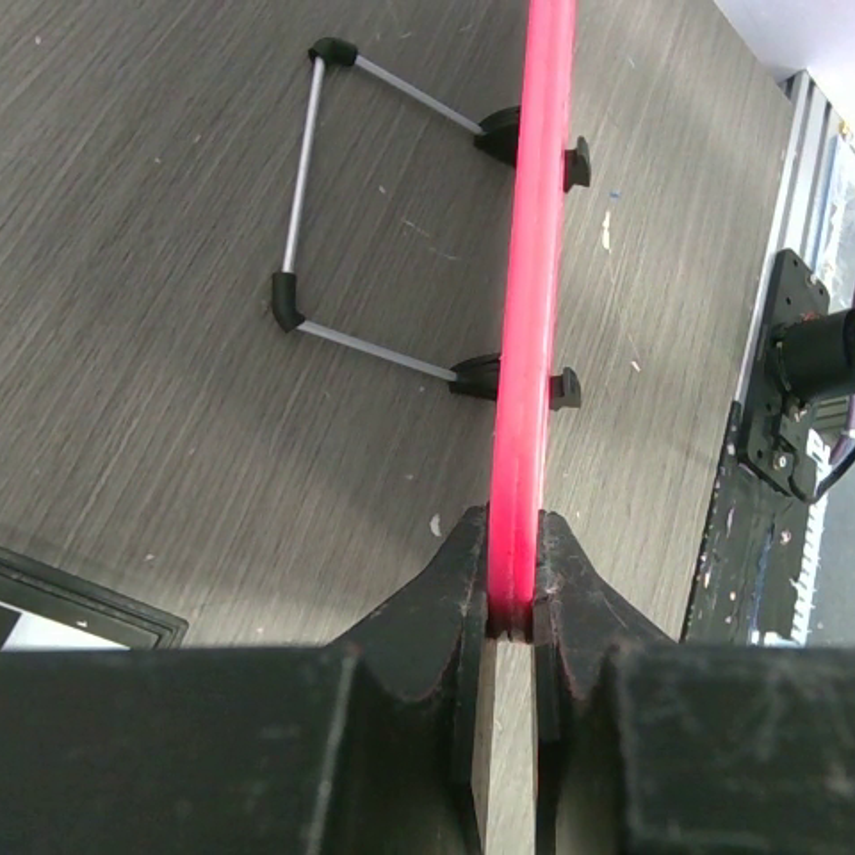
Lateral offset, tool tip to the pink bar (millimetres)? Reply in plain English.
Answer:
Measured left/right from the fingertips, the pink bar sits 2 mm to the right.
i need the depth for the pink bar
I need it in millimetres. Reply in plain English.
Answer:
The z-distance from the camera to the pink bar is 106 mm.
